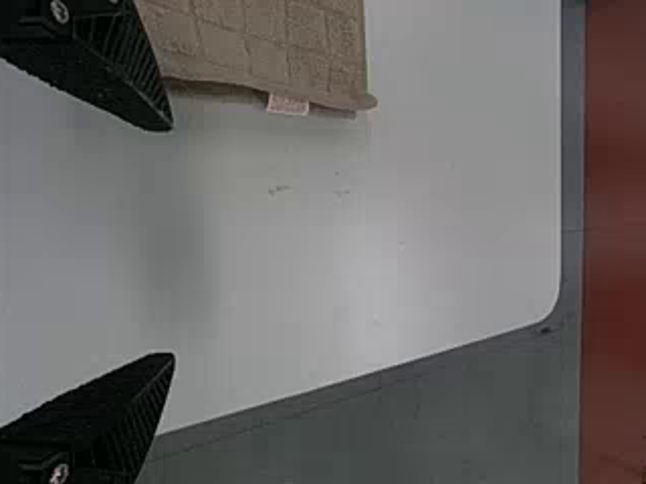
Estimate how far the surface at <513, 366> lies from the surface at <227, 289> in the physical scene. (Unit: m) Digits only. 1.734
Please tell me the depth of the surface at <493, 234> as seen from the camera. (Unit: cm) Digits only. 39.4
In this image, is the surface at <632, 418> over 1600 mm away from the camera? Yes.
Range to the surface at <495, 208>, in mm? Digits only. 394
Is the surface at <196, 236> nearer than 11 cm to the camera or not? No.
